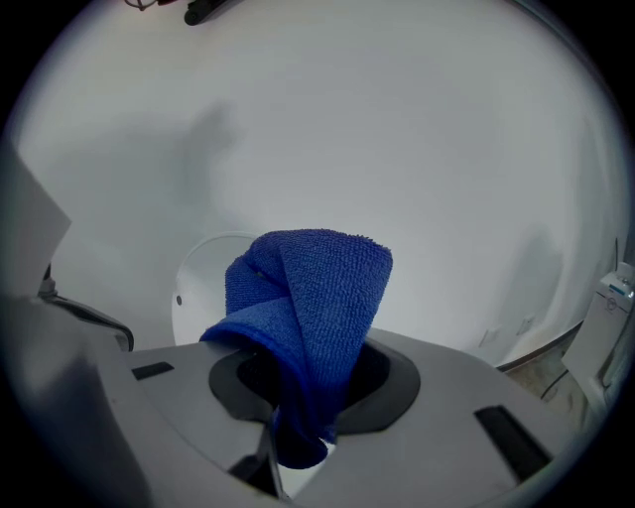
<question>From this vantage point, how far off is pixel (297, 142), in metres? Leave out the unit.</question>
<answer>0.302</answer>
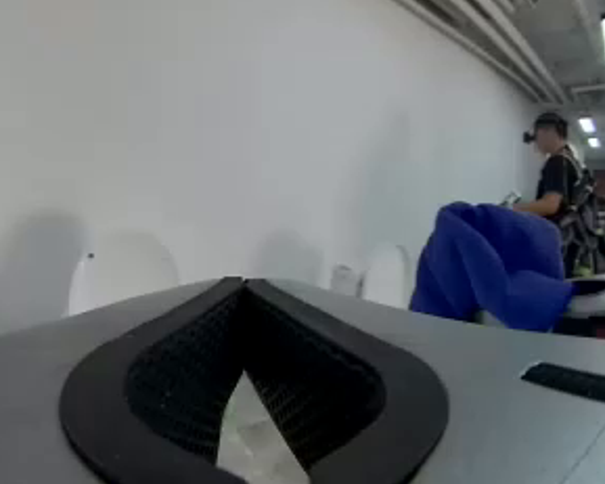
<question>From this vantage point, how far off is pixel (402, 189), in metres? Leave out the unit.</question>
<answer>2.420</answer>
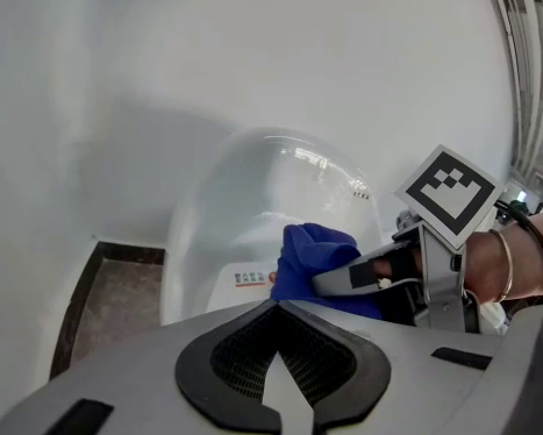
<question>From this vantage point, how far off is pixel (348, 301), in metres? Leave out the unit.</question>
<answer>0.151</answer>
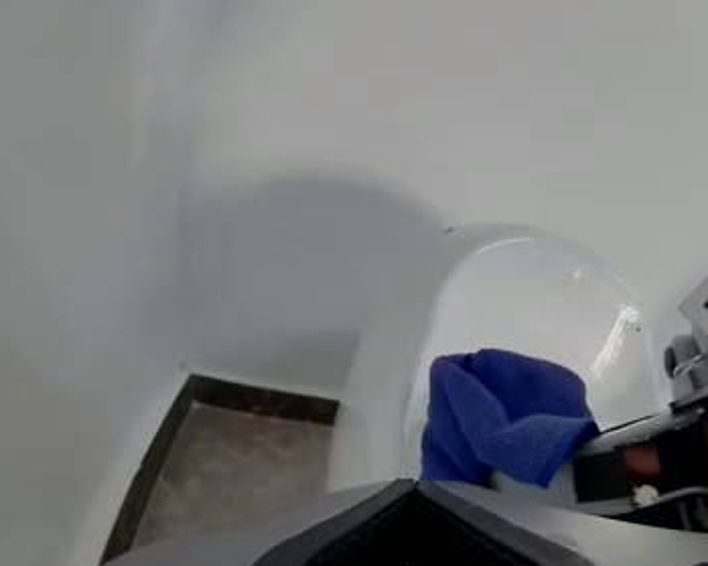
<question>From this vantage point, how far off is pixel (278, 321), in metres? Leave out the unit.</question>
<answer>0.654</answer>
